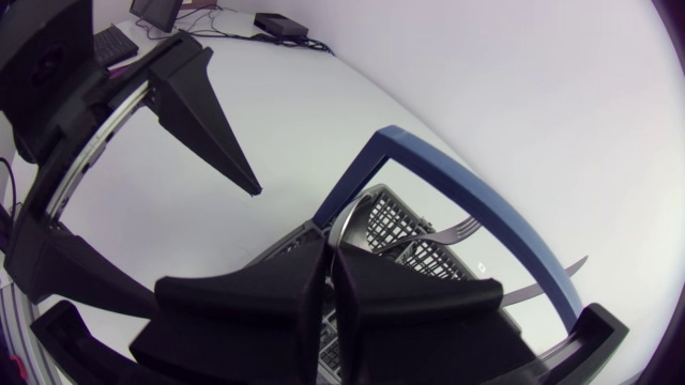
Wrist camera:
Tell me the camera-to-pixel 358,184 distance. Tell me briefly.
I'd estimate 12.4 centimetres.

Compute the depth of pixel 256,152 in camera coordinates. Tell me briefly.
36.1 centimetres.

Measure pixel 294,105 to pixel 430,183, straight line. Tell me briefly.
About 43.6 centimetres, straight-line.

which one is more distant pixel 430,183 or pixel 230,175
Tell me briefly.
That would be pixel 230,175.

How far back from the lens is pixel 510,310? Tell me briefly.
About 30.0 centimetres.

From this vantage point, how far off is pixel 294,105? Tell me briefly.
Roughly 48.4 centimetres from the viewpoint.

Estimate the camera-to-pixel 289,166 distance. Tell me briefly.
About 36.4 centimetres from the camera.

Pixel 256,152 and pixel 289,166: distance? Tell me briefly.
They're about 5.7 centimetres apart.

